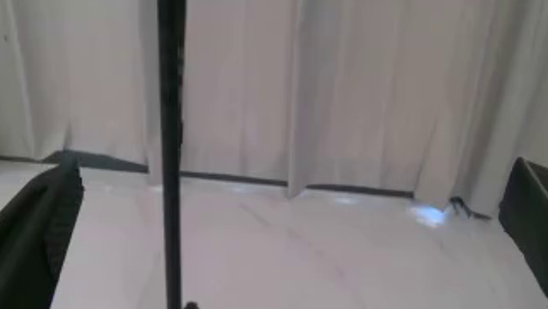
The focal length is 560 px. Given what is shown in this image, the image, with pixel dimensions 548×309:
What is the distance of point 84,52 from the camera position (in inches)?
61.46

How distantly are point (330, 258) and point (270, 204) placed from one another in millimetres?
282

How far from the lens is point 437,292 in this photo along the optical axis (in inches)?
50.35

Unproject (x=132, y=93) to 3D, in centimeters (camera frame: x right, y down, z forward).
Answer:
(-39.9, -17.1, 156.5)

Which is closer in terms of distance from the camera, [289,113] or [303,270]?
[303,270]

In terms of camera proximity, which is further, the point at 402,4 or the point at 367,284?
the point at 402,4

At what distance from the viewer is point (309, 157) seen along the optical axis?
1.629 meters

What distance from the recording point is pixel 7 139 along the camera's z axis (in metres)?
1.642

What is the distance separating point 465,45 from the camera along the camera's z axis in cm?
149.9

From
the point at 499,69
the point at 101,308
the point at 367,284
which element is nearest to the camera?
the point at 101,308

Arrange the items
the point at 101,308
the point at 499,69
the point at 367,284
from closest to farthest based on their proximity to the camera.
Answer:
the point at 101,308 → the point at 367,284 → the point at 499,69

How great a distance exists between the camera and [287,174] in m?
1.613

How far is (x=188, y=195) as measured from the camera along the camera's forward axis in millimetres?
1575

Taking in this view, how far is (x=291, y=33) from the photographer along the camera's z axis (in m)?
1.516

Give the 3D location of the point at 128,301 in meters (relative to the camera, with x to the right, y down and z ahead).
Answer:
(-0.310, 0.316, 1.160)

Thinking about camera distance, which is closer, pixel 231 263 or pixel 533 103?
pixel 231 263

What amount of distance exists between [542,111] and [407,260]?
56.1 cm

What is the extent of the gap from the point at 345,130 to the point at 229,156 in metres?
0.350

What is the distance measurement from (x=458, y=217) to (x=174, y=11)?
1239 millimetres

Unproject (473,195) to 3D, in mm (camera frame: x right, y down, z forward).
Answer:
(564, 119, 1589)

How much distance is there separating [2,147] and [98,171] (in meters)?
0.304

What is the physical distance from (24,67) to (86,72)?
170 mm

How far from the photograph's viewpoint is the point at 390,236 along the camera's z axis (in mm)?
1485
